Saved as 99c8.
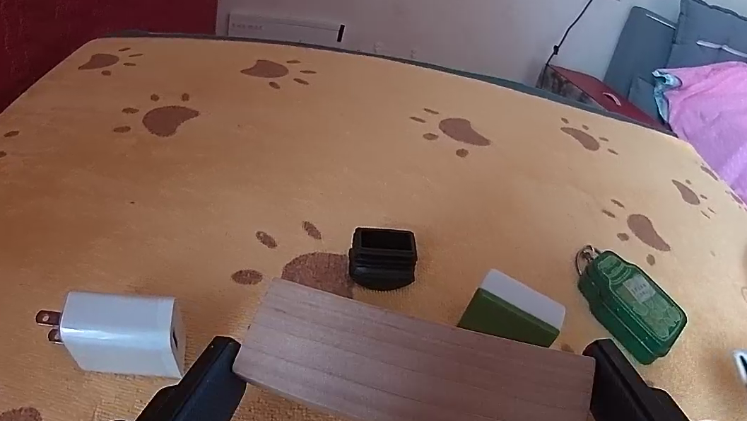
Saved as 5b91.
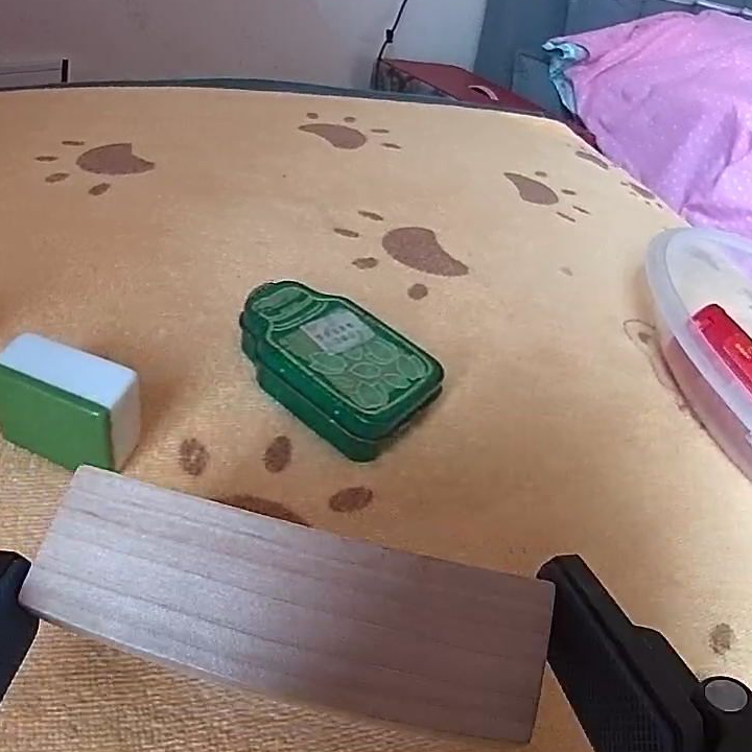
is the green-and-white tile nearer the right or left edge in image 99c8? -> right
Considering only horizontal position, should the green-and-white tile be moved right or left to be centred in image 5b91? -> right
